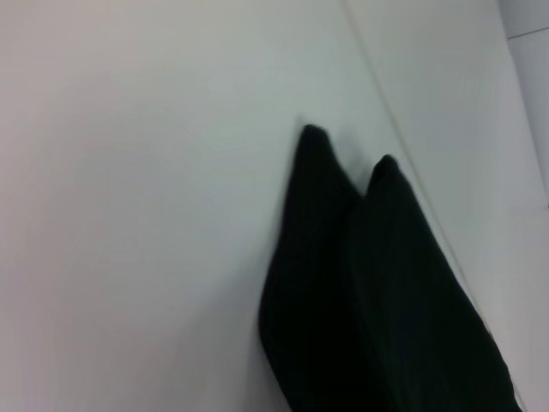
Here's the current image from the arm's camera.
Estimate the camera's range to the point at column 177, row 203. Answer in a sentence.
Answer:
The point at column 177, row 203 sits 17.1 centimeters from the camera.
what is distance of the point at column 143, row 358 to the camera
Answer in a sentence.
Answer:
From where the picture was taken, the point at column 143, row 358 is about 15.2 centimeters away.
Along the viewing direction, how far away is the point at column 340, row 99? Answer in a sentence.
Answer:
The point at column 340, row 99 sits 29.1 centimeters from the camera.
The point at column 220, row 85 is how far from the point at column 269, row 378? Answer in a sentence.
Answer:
The point at column 269, row 378 and the point at column 220, row 85 sit about 11.4 centimeters from each other.
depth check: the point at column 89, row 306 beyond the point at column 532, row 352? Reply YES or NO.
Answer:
NO
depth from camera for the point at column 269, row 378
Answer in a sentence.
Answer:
The point at column 269, row 378 lies at roughly 20.3 centimeters from the camera.
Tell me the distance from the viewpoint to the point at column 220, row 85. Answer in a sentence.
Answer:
From the lens, the point at column 220, row 85 is about 19.8 centimeters away.
